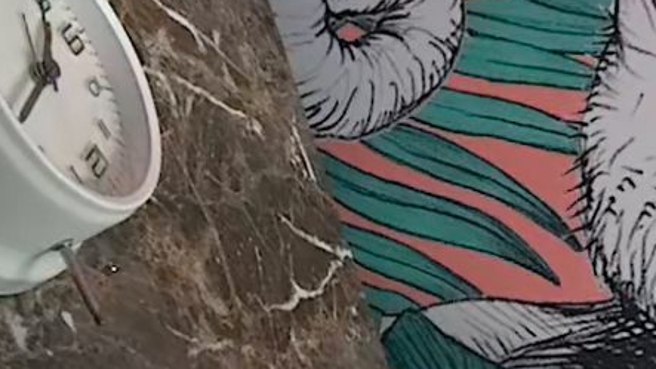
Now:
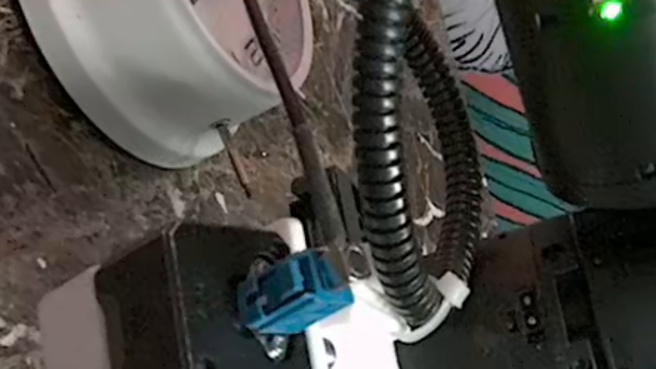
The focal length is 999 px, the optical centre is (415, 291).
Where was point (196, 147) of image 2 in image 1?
[34, 271]
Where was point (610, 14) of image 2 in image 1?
moved
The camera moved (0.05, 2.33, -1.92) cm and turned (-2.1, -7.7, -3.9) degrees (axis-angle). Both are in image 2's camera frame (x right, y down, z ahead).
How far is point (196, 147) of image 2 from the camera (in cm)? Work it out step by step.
Same point in image 1: (34, 271)
Lens distortion: small, but non-square pixels can throw off triangulation
Depth ≈ 36.4 cm
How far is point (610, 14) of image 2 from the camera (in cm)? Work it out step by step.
Same point in image 1: it moved, so can't triangulate
Depth ≈ 20.5 cm
